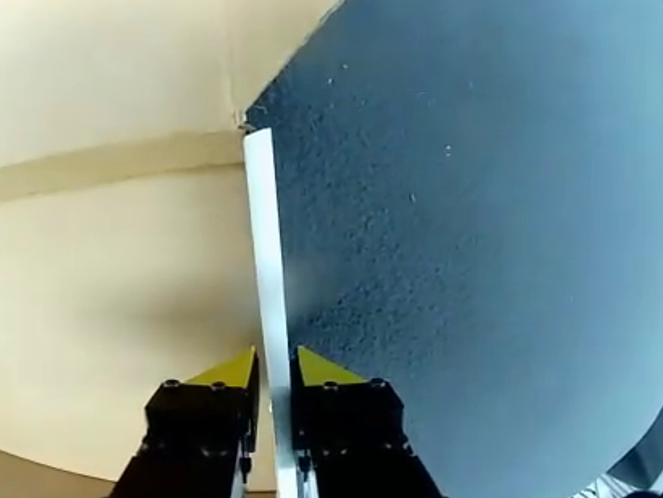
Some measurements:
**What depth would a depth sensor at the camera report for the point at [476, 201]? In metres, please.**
0.118

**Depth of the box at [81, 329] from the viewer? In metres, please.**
0.099

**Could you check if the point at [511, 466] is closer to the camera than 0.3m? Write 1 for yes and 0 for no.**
1

